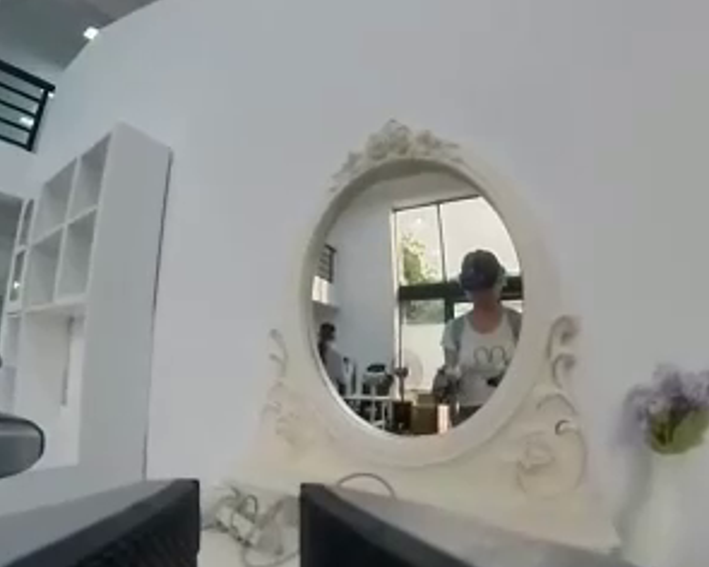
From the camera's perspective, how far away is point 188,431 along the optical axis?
37.27 inches

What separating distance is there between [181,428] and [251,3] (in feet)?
5.50

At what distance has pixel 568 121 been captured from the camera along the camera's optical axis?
2.314ft

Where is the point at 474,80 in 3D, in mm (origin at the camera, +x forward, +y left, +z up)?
(799, -293, 460)

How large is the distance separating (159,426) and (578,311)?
3.821ft

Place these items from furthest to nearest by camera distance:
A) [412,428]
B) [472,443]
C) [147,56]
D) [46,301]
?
[147,56]
[46,301]
[412,428]
[472,443]

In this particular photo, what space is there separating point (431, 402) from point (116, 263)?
101.2 cm

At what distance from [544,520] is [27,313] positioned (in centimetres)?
187.6

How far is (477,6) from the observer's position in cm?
84.1

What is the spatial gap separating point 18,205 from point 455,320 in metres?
3.58

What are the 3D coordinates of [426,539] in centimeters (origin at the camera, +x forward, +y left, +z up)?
(6.7, -1.7, -5.2)

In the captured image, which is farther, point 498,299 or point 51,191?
point 51,191

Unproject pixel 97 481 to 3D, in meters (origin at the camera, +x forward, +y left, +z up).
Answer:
(0.831, 0.755, -0.622)

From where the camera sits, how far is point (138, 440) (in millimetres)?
993

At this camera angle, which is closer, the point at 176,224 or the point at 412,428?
the point at 412,428

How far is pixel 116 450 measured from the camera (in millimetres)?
913

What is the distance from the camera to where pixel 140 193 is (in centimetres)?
112.9

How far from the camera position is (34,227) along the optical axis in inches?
48.66

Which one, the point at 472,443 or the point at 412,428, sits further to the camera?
the point at 412,428

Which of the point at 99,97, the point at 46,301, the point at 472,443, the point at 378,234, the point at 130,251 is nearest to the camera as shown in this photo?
the point at 472,443

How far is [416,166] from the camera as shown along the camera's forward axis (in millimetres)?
820

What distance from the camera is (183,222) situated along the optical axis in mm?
1150

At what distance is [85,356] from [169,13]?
79.01 inches
